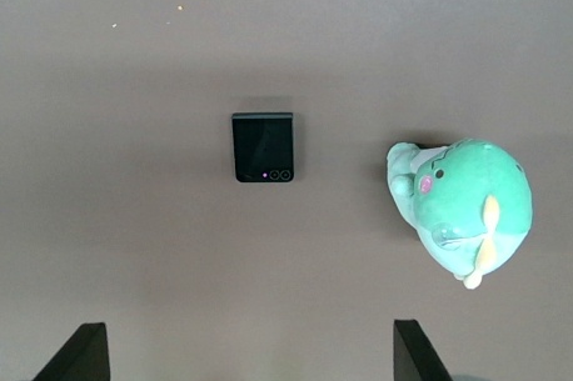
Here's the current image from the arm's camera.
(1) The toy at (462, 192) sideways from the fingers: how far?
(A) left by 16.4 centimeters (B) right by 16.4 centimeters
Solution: B
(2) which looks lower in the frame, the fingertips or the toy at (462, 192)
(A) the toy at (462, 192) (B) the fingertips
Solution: B
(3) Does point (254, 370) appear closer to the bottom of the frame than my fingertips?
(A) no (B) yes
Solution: B
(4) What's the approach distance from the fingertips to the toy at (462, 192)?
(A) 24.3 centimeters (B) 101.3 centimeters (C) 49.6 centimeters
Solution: A
